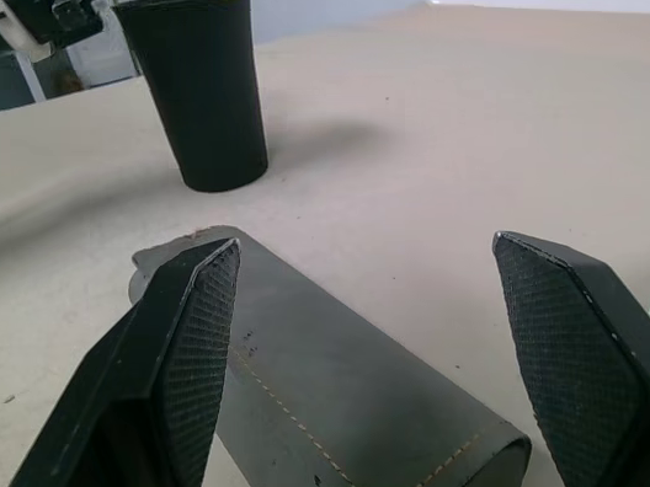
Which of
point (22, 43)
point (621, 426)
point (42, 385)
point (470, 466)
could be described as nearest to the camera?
point (621, 426)

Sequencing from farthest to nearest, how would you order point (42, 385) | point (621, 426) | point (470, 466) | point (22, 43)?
1. point (22, 43)
2. point (42, 385)
3. point (470, 466)
4. point (621, 426)

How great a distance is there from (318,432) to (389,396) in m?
0.021

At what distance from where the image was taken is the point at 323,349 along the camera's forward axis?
0.481ft

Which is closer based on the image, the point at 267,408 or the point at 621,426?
the point at 621,426

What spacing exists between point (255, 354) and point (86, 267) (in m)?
0.159

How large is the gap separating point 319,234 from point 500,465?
0.159m

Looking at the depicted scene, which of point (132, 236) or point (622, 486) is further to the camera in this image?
point (132, 236)

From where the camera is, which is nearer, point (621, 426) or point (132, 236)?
point (621, 426)

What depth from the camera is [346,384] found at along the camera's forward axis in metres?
0.133

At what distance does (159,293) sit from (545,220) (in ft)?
0.670

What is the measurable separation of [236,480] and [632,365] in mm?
118

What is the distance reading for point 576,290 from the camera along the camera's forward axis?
7.3cm

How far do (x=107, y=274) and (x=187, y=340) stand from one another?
0.667ft

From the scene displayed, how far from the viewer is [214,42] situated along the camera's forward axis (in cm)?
27.1

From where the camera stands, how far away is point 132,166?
1.241 ft

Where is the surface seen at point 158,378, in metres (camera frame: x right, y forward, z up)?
(-0.021, 0.062, -0.017)

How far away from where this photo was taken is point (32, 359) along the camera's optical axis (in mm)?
206

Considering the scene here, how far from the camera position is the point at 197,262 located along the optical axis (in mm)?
84

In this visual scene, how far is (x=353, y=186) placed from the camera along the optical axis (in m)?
0.296

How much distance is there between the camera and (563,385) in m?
0.077

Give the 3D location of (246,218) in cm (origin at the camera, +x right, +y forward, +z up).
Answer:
(-4.5, 28.3, 1.5)

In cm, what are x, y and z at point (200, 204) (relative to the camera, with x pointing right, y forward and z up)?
(-7.9, 30.8, 2.5)
